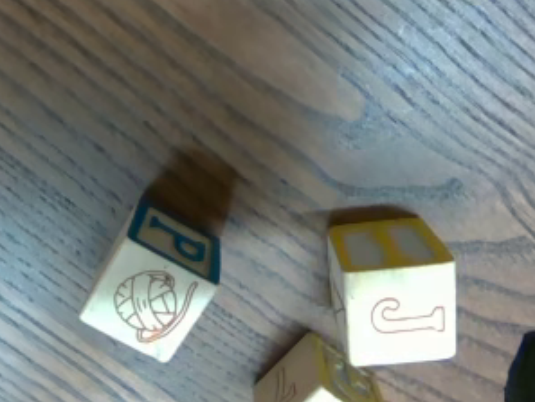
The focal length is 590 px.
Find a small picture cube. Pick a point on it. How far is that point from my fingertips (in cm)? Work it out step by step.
Where the fingertips would meet: pixel (189, 365), depth: about 9.5 cm
Small picture cube: pixel (159, 276), depth: about 16.1 cm
Ahead = object depth - fingertip depth = 16.1 - 9.5 = 6.6 cm
Right of the fingertips: about -0.9 cm
Down from the fingertips: about -0.1 cm
Straight-line distance = sqrt(ahead^2 + right^2 + down^2) = sqrt(6.6^2 + (-0.9)^2 + (-0.1)^2) = 6.7 cm
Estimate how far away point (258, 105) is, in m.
0.176
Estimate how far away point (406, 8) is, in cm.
16.5
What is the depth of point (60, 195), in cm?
18.8
